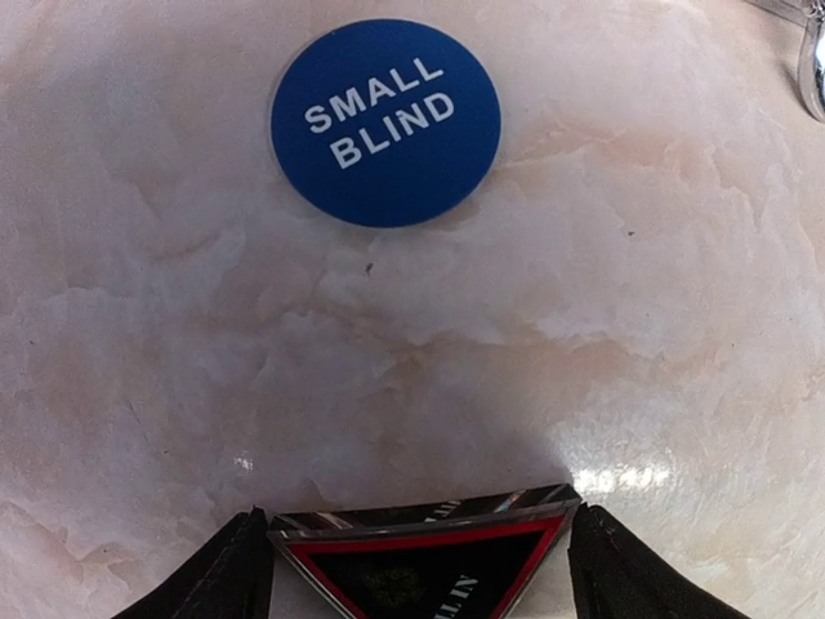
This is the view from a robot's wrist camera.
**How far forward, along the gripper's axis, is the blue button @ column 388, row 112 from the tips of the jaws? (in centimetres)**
3.6 cm.

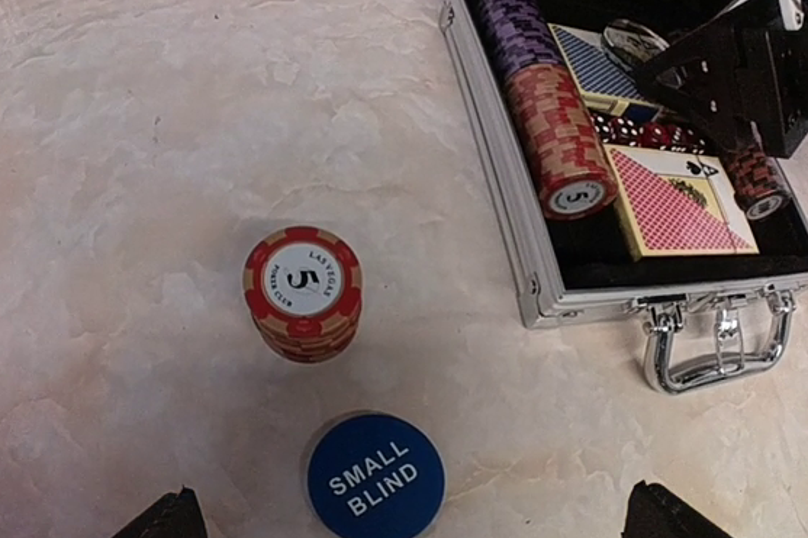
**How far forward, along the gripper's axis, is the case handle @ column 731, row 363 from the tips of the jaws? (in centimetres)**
10.7 cm.

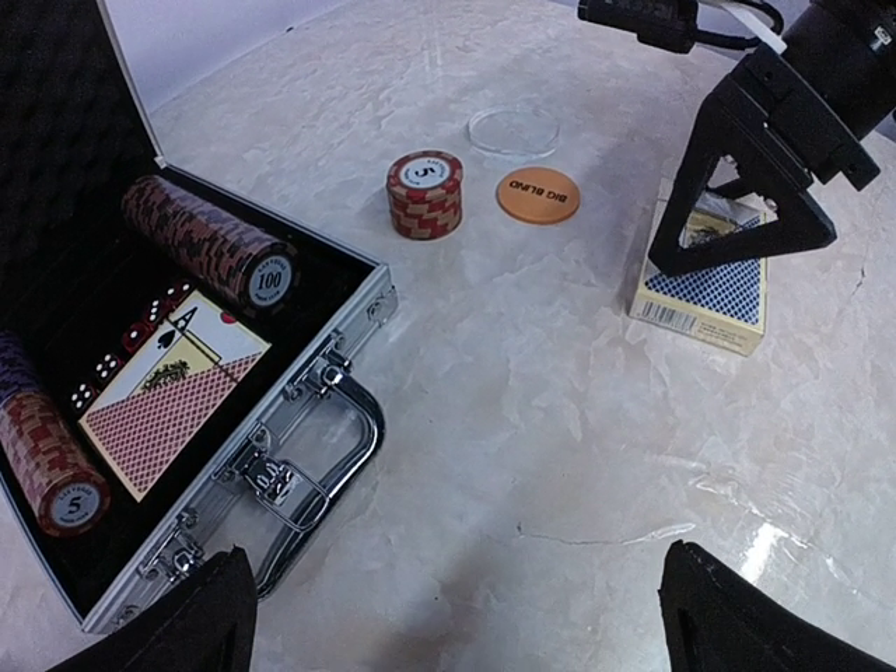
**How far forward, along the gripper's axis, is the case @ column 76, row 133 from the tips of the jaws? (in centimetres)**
19.3 cm.

